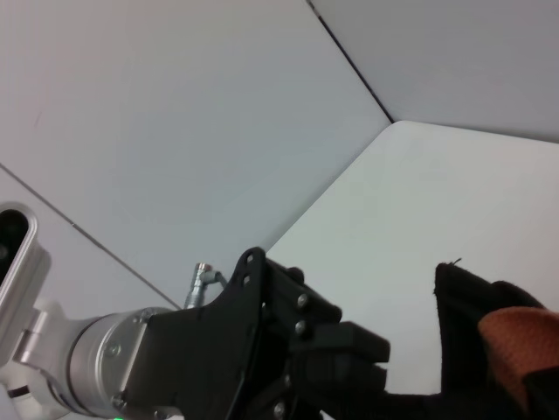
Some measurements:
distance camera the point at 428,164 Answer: Around 63.5 cm
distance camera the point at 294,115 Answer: Around 72.2 cm
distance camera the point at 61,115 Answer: Around 60.8 cm
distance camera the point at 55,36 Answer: Around 58.4 cm
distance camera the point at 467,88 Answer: Around 58.7 cm
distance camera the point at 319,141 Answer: Around 74.7 cm
